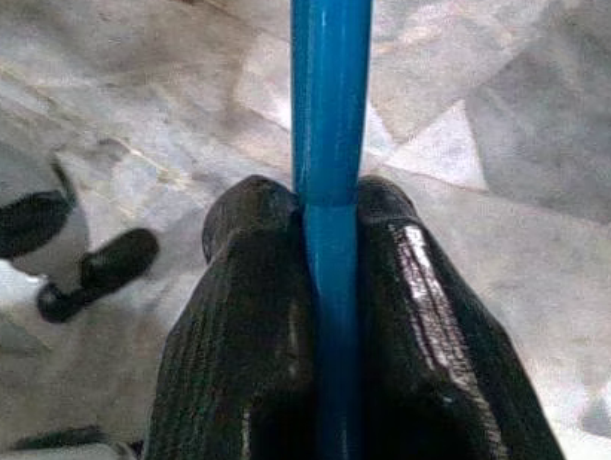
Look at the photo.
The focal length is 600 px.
Would you say the spot at (503, 231) lies more than 50 cm from where the camera is? Answer: Yes
Along the viewing direction, how far away is the spot at (607, 291)? I need it in centimetres. Answer: 87.3 cm
Give the depth of the spot at (107, 183) relative to the camera. I need it in centimetres. Answer: 87.3 cm
Estimate how far from the lens the spot at (58, 130) is. I need it in centimetres. Answer: 89.4 cm
Please tell me whether the spot at (347, 267) or the spot at (249, 140) is farther from the camera. Answer: The spot at (249, 140)
Straight-line distance, the spot at (503, 231) to the spot at (58, 130)? I need it in centimetres. Answer: 68.2 cm
Tell me how far it is between the spot at (249, 140) and the spot at (607, 291). I need it in centimetres. Answer: 55.6 cm
Tell me how far into the scene the spot at (431, 2) sits, measured from the camera. I need it in centimetres. Answer: 98.7 cm
